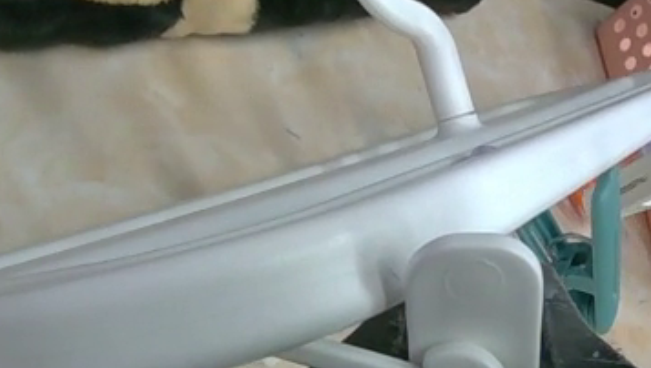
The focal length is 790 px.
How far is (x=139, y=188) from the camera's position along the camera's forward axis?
11.98 inches

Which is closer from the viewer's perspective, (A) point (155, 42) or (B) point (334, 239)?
(B) point (334, 239)

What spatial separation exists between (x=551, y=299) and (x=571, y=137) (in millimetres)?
37

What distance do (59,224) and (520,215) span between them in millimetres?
202

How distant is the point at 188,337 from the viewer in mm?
95

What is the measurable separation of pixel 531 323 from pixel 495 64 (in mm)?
361

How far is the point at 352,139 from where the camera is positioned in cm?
36.3

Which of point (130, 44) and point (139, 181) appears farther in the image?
point (130, 44)

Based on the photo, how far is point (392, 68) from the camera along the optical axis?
0.396 metres

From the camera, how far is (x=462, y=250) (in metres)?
0.094

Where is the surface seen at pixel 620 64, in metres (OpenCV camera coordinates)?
(0.187, -0.076, 0.477)

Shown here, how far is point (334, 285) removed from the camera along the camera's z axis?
9.7cm

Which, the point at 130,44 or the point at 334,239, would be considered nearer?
the point at 334,239

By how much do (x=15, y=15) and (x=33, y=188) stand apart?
0.057 meters

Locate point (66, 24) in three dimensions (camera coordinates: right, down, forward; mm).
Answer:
(-86, -54, 287)

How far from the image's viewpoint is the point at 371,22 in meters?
0.405

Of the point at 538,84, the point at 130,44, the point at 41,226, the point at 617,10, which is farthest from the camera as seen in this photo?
the point at 617,10

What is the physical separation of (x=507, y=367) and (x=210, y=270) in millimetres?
38

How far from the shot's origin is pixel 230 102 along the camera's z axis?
1.116 ft

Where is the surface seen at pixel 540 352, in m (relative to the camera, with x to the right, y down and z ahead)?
(0.027, 0.021, 0.095)

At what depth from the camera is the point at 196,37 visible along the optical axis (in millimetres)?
347

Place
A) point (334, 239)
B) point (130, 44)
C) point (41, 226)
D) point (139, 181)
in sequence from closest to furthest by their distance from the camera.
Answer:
point (334, 239), point (41, 226), point (139, 181), point (130, 44)
